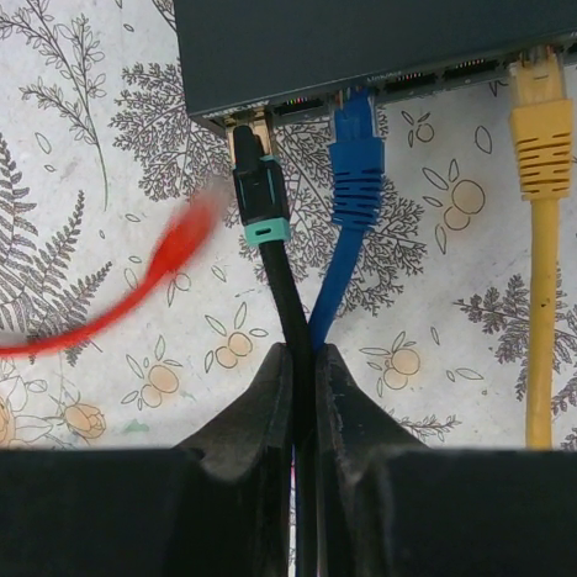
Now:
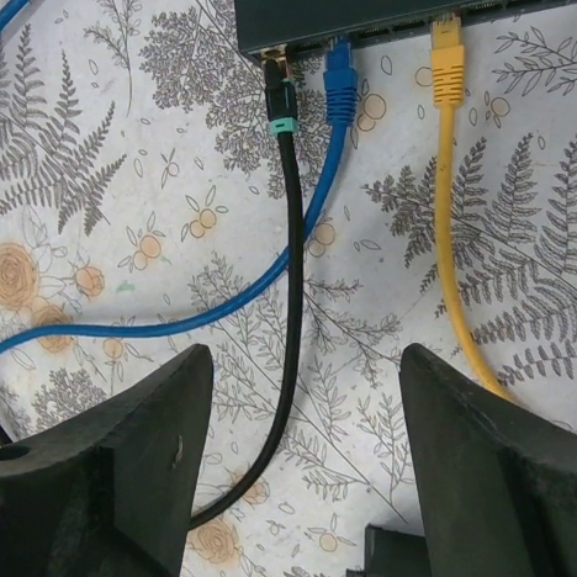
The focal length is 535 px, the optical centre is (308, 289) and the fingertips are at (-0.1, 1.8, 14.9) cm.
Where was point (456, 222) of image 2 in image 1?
out of view
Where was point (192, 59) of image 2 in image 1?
[192, 132]
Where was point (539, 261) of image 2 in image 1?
out of view
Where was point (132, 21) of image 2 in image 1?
[93, 77]
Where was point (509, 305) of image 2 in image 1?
out of view
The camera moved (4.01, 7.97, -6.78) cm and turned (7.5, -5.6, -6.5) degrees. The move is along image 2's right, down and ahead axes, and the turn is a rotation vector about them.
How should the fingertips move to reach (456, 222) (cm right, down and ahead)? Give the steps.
Same point in image 1: out of view, so can't triangulate
Depth: about 22.7 cm
Right of the camera = (x - centre x) * depth / focal length = (456 - 308) * 22.7 / 535 = 6.3 cm
Down from the camera = (y - centre y) * depth / focal length = (222 - 289) * 22.7 / 535 = -2.8 cm
From the fingertips = (right, down, depth) - fingertips = (6.3, -2.8, 22.7) - (-0.1, 1.8, 14.9) = (6.4, -4.6, 7.8) cm
If I closed now, would that point be between the fingertips? no
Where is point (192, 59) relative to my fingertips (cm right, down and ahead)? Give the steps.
Same point in image 1: (192, 132)
Lens distortion: small
Corrected for the turn = (192, 132) rotated by (-7.5, 5.6, 6.5) degrees = (262, 199)
Shift in y = 199 - 59 = 140 px
Pixels from centre = 199 - 289 = -90 px
Depth = (focal length * move down - pixels from centre * move ahead) / shift = (535 * 7.97 - (-90) * (-6.78)) / 140 = (4263.95 - 610.2) / 140 = 3653.75 / 140 = 26.1 cm
Right of the camera = (x - centre x) * depth / focal length = (192 - 308) * 26.1 / 535 = -5.7 cm
Down from the camera = (y - centre y) * depth / focal length = (59 - 289) * 26.1 / 535 = -11.2 cm
From the fingertips = (right, down, depth) - fingertips = (-5.7, -11.2, 26.1) - (-0.1, 1.8, 14.9) = (-5.6, -13.0, 11.2) cm
If I closed now, would that point be between the fingertips? no
